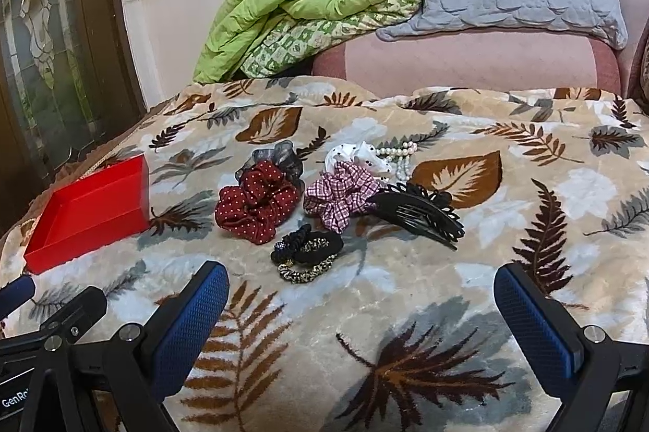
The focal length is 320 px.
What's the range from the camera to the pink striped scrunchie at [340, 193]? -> Close to 37.0 cm.
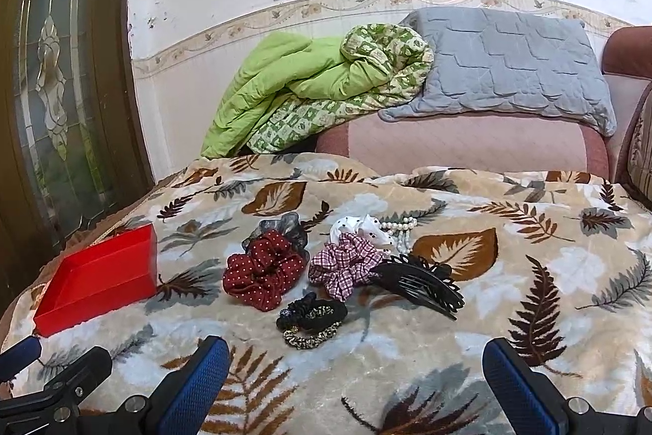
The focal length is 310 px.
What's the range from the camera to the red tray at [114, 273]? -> Close to 42.8 cm.
